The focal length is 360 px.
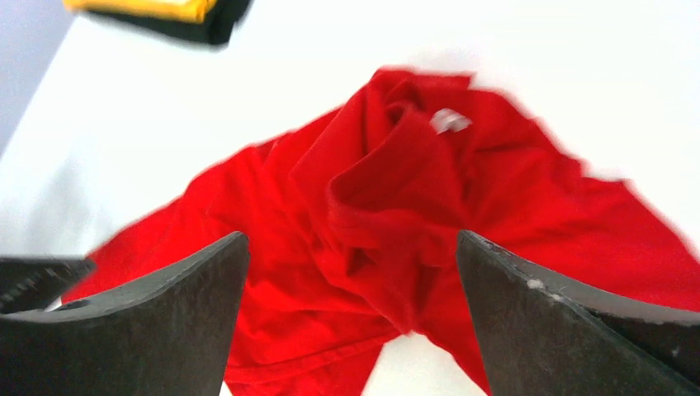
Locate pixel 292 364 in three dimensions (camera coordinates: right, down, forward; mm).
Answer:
(-50, 135, 290)

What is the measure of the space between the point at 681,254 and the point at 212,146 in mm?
403

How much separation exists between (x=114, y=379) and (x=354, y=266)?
210mm

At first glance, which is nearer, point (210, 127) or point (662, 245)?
point (662, 245)

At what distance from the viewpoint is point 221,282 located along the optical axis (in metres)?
0.118

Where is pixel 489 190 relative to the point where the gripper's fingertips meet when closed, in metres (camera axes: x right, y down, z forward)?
(0.095, -0.023, 0.096)

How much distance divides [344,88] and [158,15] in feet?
0.779

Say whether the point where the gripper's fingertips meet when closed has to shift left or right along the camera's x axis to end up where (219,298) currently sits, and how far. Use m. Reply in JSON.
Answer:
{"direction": "left", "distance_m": 0.043}

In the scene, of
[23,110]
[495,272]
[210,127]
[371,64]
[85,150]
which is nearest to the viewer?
[495,272]

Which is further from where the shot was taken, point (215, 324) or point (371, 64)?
point (371, 64)

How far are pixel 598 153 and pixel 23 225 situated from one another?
0.622m

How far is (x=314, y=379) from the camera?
0.933 ft

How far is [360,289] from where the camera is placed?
266mm

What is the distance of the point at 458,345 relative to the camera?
0.257 metres

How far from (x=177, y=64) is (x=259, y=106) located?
0.139m

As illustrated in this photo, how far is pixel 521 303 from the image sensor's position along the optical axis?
93 millimetres

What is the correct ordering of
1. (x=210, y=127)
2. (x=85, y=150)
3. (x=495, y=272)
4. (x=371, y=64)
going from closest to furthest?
1. (x=495, y=272)
2. (x=371, y=64)
3. (x=210, y=127)
4. (x=85, y=150)

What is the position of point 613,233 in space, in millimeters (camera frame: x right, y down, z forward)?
(183, 23, 246)

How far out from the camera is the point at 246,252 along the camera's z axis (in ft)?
0.478

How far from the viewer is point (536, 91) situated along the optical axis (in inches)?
11.28

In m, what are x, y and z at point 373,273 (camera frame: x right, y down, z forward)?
(0.015, 0.055, 0.267)

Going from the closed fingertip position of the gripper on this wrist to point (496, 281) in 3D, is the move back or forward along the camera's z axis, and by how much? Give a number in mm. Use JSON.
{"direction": "back", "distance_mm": 41}

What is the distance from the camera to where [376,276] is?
266mm

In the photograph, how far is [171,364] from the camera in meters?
0.086

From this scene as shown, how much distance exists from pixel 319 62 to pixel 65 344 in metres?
0.343

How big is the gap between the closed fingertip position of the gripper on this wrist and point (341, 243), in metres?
0.119

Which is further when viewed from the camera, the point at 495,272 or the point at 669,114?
the point at 669,114
